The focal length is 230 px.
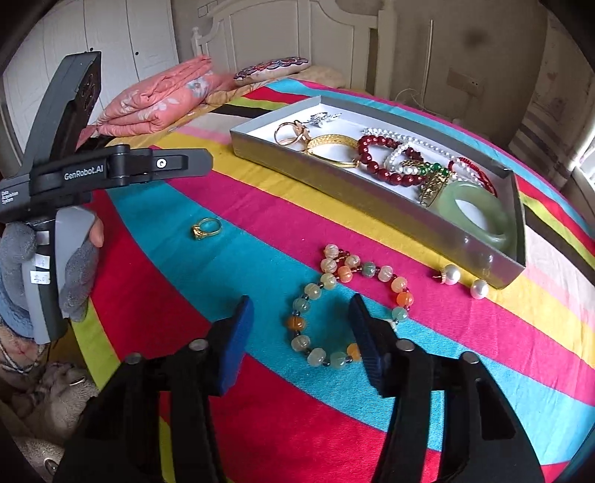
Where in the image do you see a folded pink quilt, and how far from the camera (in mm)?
(159, 100), 736 mm

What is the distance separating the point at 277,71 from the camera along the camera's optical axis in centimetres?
78.2

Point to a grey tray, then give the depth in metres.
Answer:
[334,187], 0.174 metres

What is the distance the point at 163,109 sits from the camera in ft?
2.481

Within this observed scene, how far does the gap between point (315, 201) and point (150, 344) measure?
0.531 ft

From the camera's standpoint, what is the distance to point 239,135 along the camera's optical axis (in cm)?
20.6

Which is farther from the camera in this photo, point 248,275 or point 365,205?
point 365,205

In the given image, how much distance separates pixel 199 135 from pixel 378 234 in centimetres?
29.5

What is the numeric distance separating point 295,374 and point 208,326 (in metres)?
0.058

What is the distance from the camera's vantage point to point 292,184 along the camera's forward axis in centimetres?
19.9

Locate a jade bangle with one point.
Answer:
(476, 215)

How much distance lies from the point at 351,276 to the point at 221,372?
0.094m

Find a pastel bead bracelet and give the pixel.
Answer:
(336, 297)

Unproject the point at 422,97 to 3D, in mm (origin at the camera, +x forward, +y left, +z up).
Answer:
(752, -546, 655)

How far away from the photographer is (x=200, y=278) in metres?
0.142

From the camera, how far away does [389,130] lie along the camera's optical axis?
259 millimetres

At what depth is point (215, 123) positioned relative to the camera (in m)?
0.319

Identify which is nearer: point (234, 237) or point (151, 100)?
point (234, 237)

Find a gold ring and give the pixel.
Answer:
(204,227)

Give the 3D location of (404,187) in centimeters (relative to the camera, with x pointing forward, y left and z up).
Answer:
(19.1, -9.7, 5.3)

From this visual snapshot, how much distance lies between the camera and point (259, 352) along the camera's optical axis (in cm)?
11.3

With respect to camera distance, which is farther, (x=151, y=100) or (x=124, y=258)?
(x=151, y=100)
